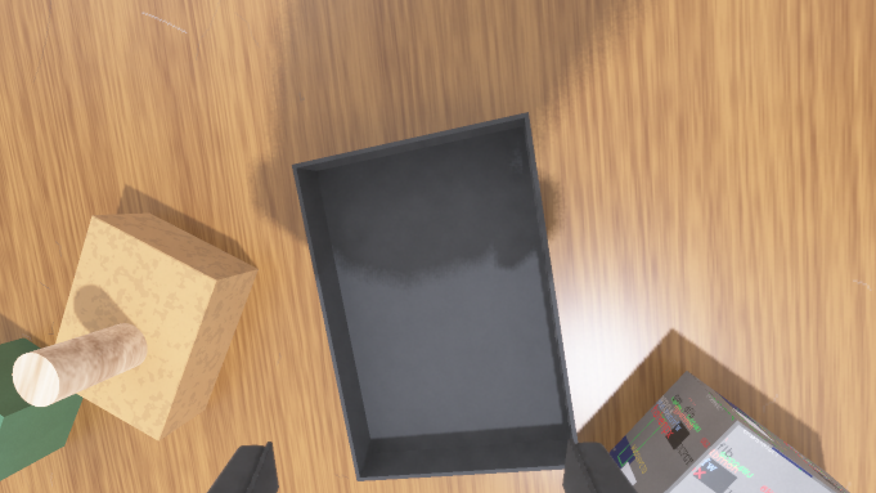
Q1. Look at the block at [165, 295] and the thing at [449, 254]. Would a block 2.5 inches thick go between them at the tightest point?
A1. no

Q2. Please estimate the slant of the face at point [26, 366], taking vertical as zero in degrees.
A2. 90°

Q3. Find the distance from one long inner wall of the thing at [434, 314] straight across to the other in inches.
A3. 3.6 inches

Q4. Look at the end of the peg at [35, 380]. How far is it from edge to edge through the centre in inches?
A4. 0.8 inches

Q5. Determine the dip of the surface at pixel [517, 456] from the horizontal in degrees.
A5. 90°

